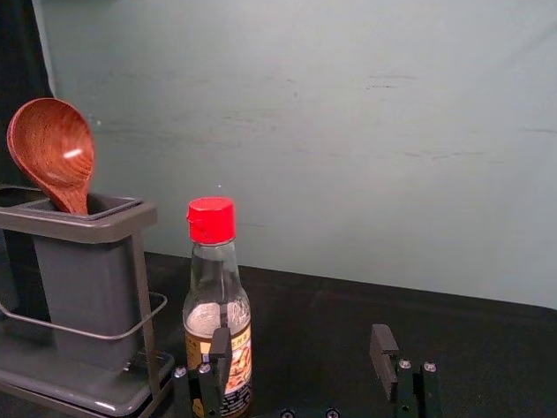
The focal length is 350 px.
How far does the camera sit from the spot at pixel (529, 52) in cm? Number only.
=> 59.2
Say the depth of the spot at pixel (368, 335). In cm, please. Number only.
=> 37.2
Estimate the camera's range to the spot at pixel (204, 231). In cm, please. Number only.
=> 21.0
